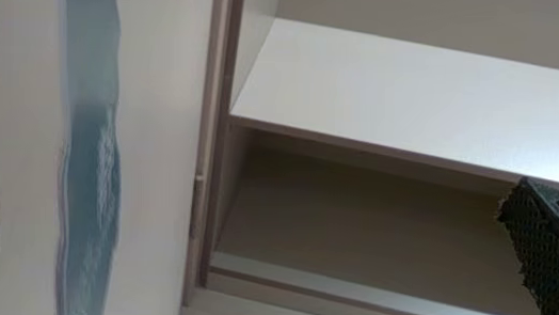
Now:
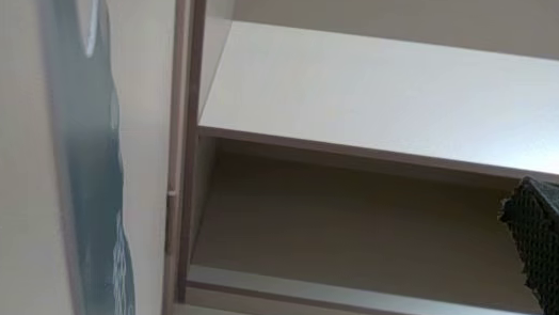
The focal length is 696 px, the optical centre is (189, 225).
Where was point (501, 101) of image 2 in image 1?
[533, 113]
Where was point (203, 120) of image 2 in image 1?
[235, 109]
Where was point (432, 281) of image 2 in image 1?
[451, 286]
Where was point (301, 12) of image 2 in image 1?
[341, 13]
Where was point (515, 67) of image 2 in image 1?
[552, 81]
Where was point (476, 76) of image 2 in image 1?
[510, 86]
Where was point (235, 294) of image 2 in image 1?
[255, 282]
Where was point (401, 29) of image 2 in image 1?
[440, 35]
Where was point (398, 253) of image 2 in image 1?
[420, 257]
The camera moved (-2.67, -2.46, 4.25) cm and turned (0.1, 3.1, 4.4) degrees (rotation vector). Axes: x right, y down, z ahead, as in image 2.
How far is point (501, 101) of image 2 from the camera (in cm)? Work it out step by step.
Same point in image 1: (533, 113)
Lens distortion: small
With the camera's turn undone = (533, 113) rotated by (-0.1, -3.1, -4.4) degrees = (478, 93)
Parallax in x = 478 − 501 = -23 px
Pixels from centre = 478 − 189 = 289 px
Depth = (focal length × move right − pixels from centre × move ahead) ÷ parallax = (696 × (-2.67) − 289 × 4.25) ÷ (-23) = (-1858.32 − 1228.25) ÷ (-23) = -3086.57 ÷ (-23) = 134.2 cm
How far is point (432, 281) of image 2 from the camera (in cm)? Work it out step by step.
Same point in image 1: (451, 286)
Lens distortion: small
With the camera's turn undone = (451, 286) rotated by (-0.1, -3.1, -4.4) degrees = (413, 268)
Parallax in x = 413 − 432 = -19 px
Pixels from centre = 413 − 189 = 224 px
Depth = (focal length × move right − pixels from centre × move ahead) ÷ parallax = (696 × (-2.67) − 224 × 4.25) ÷ (-19) = (-1858.32 − 952) ÷ (-19) = -2810.32 ÷ (-19) = 147.9 cm
